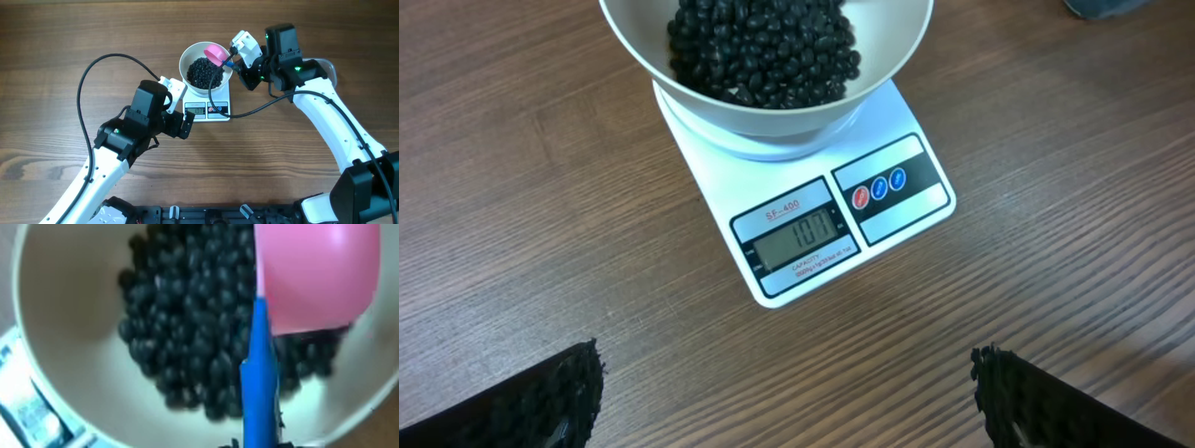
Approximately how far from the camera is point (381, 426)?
0.858 ft

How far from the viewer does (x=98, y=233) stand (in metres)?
0.24

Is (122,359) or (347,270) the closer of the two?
(347,270)

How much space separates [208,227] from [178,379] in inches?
3.18

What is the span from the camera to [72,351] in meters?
0.22

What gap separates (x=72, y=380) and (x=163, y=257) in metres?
0.08

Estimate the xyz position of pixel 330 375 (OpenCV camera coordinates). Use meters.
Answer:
(0.063, 0.019, 0.228)

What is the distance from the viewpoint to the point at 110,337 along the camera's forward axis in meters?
0.25

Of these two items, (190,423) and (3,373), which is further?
(3,373)

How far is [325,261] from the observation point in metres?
0.12

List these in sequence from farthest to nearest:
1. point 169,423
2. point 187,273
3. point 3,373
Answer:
point 3,373 > point 187,273 > point 169,423

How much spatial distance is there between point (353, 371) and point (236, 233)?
93 mm

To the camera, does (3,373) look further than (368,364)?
Yes

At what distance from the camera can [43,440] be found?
0.886 feet

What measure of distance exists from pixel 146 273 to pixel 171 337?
1.47 inches

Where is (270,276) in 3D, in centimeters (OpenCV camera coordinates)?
(1.9, -1.6, 12.5)

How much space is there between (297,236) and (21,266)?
127 mm

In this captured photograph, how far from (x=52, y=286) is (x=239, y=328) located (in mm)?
85

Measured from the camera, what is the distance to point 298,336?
0.23m

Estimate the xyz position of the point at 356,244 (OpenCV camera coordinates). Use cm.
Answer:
(4.1, -2.4, 12.0)

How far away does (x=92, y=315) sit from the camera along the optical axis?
24.4 centimetres

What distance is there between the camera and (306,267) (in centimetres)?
12.3

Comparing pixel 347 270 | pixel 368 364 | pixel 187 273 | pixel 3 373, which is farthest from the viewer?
pixel 3 373
